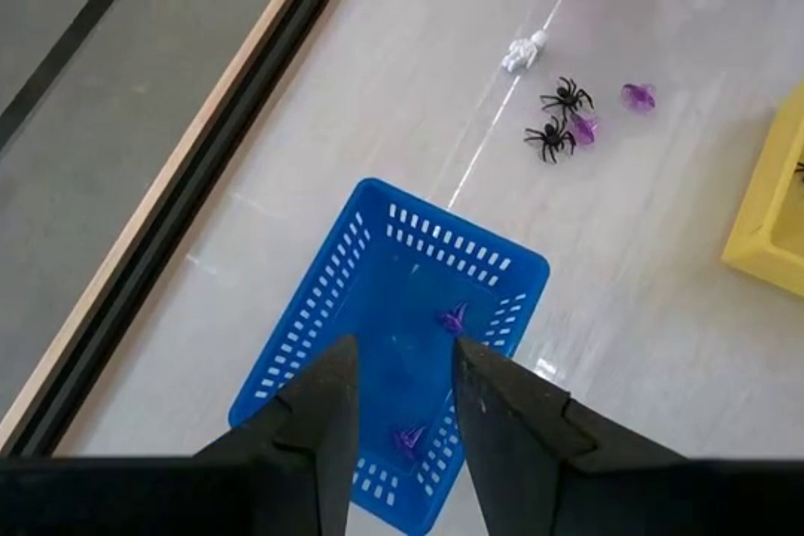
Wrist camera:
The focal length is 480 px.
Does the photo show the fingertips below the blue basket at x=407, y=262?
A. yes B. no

A

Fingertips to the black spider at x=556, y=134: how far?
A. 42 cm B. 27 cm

B

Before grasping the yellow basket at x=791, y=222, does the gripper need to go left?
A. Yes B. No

B

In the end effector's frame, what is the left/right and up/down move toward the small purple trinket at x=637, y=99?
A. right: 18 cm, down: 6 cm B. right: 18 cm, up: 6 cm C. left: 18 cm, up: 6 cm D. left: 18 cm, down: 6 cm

B

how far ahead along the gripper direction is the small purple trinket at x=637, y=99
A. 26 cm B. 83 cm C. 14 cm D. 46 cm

A

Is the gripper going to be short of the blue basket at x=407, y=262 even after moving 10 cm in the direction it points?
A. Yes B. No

A

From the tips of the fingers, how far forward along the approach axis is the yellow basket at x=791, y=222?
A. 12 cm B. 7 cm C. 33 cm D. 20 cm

D

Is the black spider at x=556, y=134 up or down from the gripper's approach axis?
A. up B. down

A

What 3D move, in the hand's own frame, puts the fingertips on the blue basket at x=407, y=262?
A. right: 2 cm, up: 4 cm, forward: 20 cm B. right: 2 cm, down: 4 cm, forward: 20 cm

B

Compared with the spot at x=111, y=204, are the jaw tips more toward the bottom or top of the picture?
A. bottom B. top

A

